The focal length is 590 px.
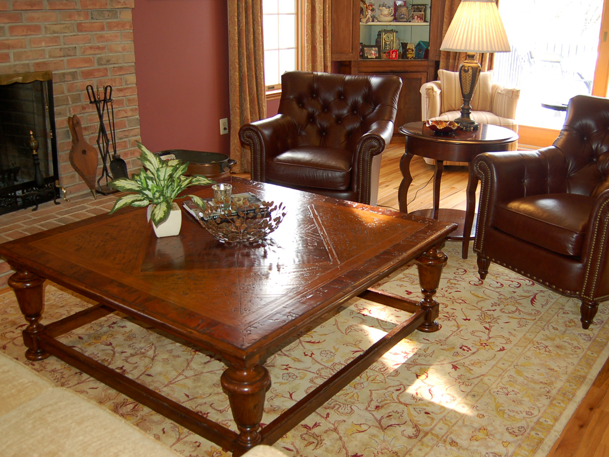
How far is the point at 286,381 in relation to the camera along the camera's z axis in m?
2.25

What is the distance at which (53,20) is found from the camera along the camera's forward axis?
350 centimetres

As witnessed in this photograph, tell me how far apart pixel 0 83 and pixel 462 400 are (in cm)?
287

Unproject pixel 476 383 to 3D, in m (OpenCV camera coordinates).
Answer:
(0.65, 0.58, 2.20)

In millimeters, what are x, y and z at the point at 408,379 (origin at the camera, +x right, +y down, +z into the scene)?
(396, 574, 2233)

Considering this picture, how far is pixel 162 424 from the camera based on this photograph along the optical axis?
203 centimetres

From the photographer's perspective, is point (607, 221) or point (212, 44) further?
point (212, 44)

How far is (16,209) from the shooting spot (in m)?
3.52

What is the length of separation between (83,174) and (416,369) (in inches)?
95.7

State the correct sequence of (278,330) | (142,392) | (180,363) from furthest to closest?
(180,363)
(142,392)
(278,330)

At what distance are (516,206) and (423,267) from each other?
27.2 inches

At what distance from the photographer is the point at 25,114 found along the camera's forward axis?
3.50 metres

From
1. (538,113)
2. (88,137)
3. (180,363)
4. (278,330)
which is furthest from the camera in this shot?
(538,113)

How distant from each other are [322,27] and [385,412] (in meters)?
4.43

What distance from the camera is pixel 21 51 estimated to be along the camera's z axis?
3.38 metres

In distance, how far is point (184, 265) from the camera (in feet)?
6.81

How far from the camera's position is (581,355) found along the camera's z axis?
2.38m

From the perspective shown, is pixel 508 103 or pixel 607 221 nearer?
pixel 607 221

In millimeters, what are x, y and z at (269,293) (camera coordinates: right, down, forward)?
(-108, 204, 1865)

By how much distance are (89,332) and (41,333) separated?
0.97ft

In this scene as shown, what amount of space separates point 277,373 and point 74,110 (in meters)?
2.31

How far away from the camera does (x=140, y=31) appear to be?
410 centimetres

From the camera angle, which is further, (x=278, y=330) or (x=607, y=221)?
(x=607, y=221)
